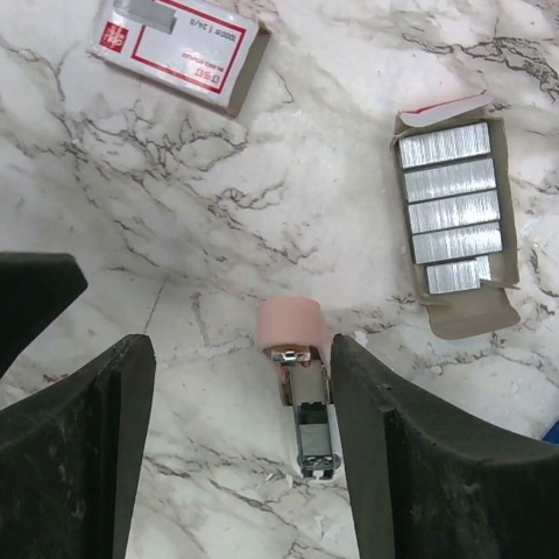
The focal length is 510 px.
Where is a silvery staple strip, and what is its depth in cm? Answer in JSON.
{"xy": [459, 142], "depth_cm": 19.9}
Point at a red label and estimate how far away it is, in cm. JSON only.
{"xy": [115, 34], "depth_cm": 20.9}
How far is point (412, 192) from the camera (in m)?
0.205
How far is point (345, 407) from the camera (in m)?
0.124
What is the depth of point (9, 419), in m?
0.086
